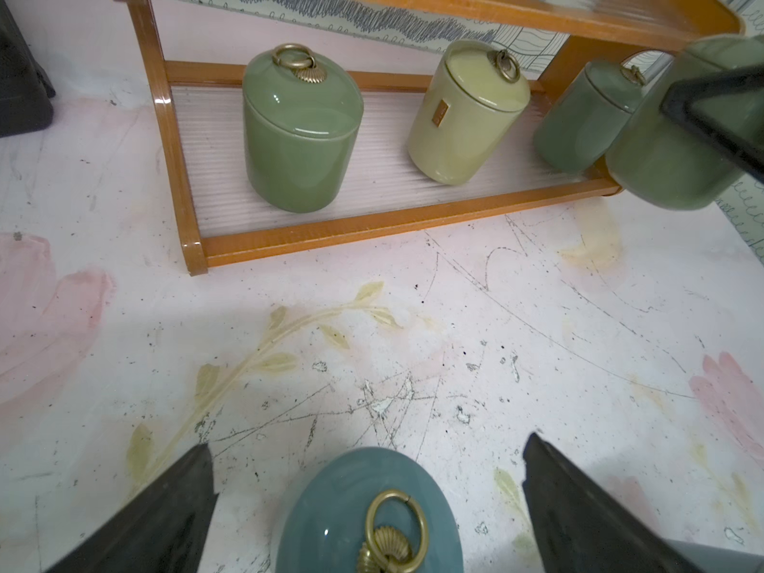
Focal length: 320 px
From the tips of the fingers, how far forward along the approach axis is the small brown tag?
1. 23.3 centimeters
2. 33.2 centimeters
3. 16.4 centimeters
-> 1.
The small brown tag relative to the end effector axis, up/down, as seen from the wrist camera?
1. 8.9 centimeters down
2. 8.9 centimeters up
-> 2.
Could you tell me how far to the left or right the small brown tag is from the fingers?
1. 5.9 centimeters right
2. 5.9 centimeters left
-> 1.
